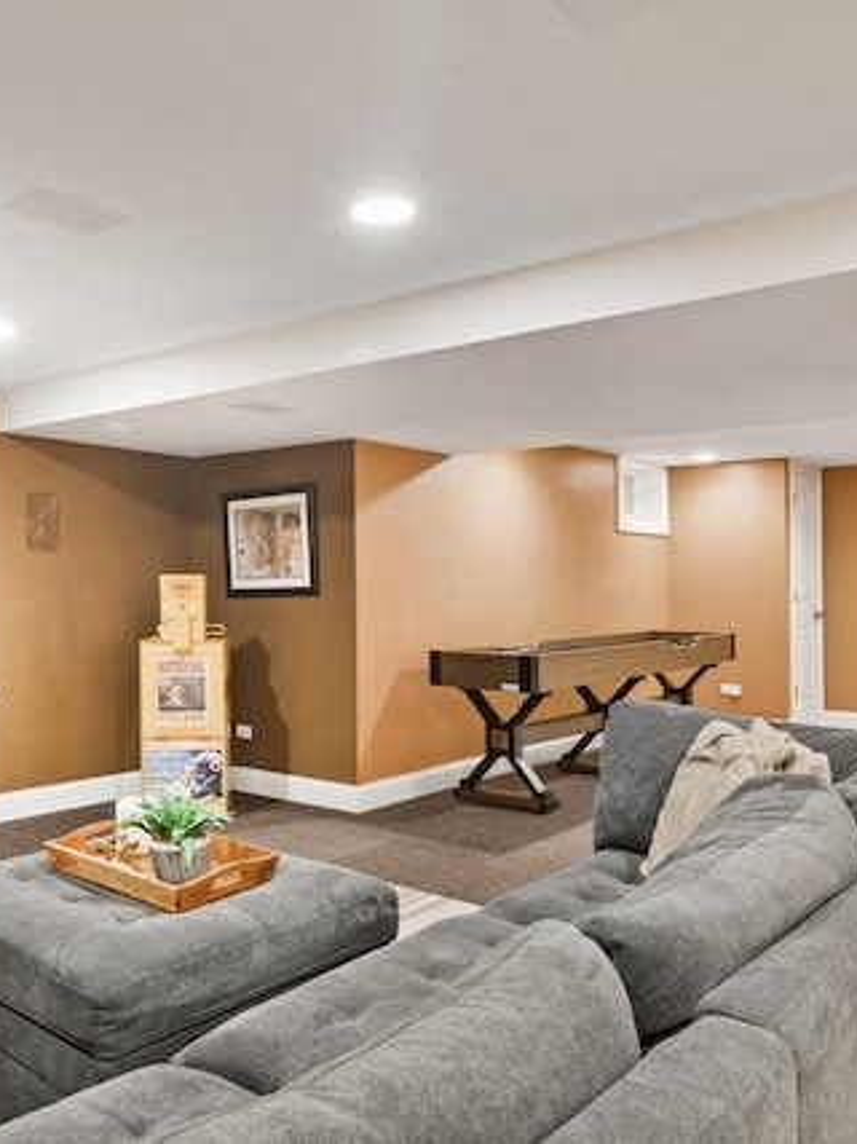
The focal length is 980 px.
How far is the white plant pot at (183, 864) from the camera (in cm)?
246.1
